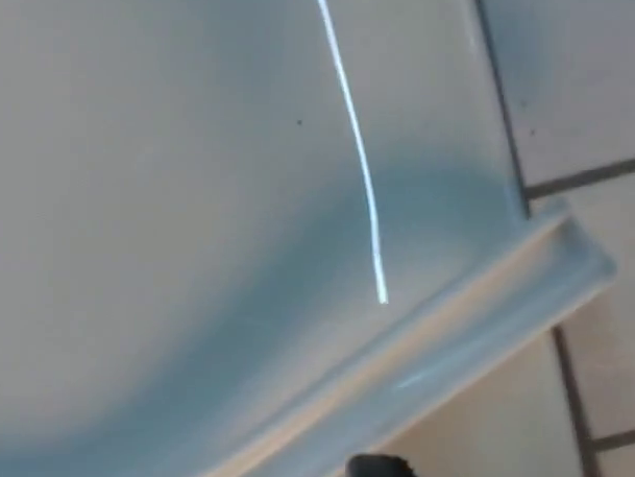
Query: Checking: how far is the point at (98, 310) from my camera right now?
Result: around 0.164 metres
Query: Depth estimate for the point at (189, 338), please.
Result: around 0.168 metres
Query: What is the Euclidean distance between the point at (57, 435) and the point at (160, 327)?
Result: around 0.027 metres
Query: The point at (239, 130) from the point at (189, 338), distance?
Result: around 0.038 metres
